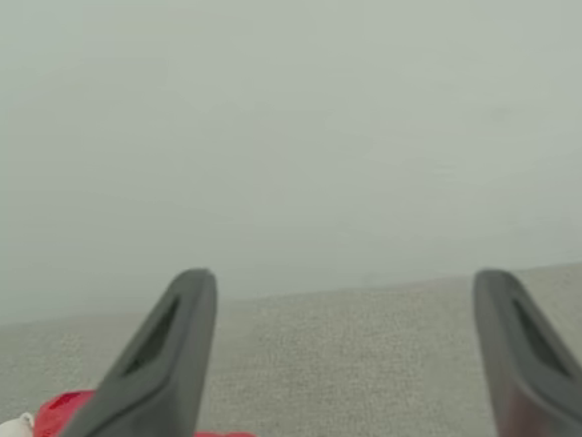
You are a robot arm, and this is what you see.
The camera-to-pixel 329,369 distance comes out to 357 millimetres.
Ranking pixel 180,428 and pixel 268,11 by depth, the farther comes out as pixel 268,11.
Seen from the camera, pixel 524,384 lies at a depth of 79 millimetres.
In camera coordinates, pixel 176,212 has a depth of 648 millimetres.
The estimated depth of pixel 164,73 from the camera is 599 millimetres.
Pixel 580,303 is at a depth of 390 millimetres.
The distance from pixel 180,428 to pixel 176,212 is 573 millimetres.
